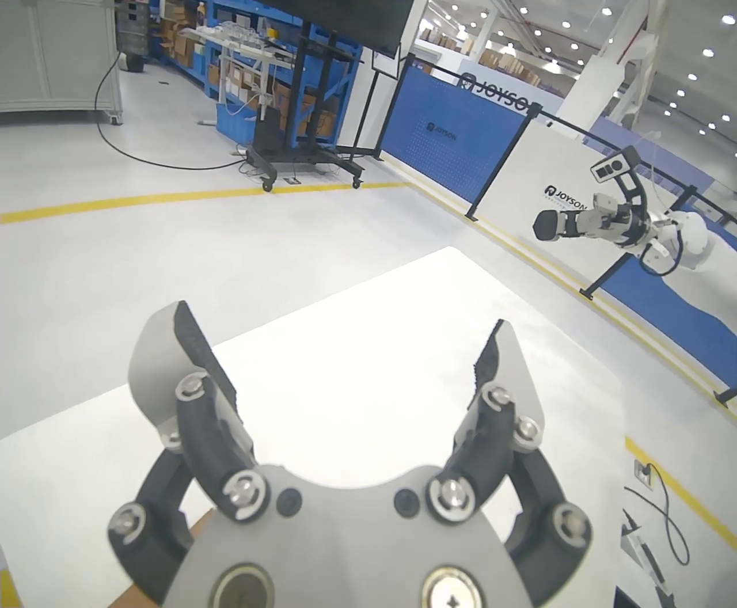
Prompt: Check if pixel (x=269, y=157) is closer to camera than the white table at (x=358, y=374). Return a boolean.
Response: false

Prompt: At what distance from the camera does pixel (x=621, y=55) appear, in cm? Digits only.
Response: 317

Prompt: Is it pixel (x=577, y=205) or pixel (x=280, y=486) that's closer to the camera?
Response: pixel (x=280, y=486)

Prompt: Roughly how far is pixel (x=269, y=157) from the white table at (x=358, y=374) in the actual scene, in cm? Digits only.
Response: 224

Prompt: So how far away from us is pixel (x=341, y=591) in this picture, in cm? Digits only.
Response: 5

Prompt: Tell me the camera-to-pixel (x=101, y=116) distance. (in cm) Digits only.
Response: 216

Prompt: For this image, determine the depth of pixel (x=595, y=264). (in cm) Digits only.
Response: 252

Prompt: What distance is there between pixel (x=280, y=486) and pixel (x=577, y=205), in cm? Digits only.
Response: 335

